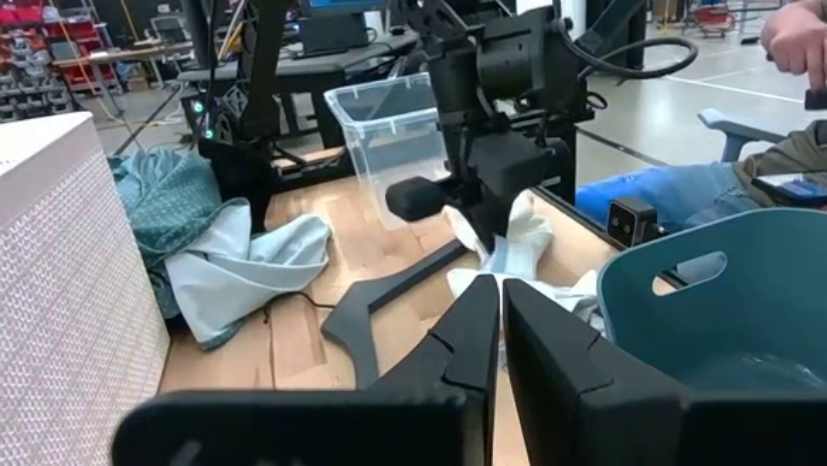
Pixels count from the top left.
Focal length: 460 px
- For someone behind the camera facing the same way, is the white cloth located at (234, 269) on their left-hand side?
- Yes.
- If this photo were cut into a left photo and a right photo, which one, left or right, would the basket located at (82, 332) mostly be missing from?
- Right.
